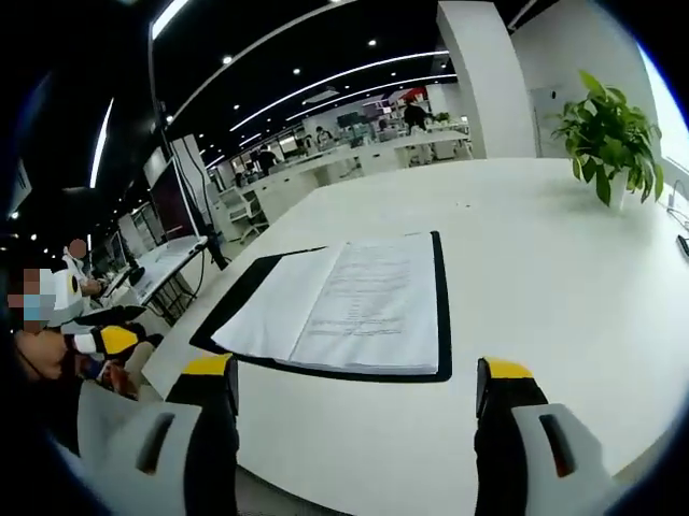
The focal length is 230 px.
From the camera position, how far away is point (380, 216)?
60.0 cm

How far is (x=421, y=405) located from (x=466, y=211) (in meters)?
0.450

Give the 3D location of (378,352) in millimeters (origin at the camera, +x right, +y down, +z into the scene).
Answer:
(28, 101, 245)

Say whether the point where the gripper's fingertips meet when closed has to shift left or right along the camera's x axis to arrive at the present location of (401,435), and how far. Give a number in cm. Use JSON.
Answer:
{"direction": "right", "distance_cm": 4.0}

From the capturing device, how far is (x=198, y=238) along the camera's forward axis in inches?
19.62

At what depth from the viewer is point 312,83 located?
3870 mm

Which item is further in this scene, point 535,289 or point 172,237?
point 172,237

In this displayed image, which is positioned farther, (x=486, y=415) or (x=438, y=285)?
(x=438, y=285)

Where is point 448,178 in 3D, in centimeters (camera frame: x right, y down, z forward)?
(33.9, -30.2, 72.6)

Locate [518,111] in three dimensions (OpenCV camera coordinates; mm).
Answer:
(1895, -1754, 1644)

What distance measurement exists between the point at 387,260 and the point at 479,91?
2.646m

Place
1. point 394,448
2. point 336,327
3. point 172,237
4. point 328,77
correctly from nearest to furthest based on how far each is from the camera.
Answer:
point 394,448 → point 336,327 → point 172,237 → point 328,77

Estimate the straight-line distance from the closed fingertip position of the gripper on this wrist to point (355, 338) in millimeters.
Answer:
151

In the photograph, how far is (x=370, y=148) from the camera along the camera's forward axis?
2475 millimetres

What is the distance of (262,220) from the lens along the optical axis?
123.06 inches

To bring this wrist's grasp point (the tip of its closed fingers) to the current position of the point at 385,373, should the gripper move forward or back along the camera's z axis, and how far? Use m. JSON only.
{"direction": "forward", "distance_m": 0.102}

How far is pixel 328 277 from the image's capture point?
407 mm

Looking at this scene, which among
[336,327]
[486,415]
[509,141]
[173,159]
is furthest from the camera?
[509,141]

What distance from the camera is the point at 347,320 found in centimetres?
30.4

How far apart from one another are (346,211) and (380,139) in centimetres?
367.3

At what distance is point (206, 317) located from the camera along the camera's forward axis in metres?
0.439

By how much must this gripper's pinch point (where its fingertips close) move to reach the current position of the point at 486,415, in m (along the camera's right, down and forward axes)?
(0.048, -0.001, -0.062)

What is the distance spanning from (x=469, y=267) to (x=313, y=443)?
0.326 m

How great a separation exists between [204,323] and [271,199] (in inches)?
100.14

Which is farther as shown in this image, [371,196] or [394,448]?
[371,196]

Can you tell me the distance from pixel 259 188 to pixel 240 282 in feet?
8.354

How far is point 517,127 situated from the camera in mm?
1767
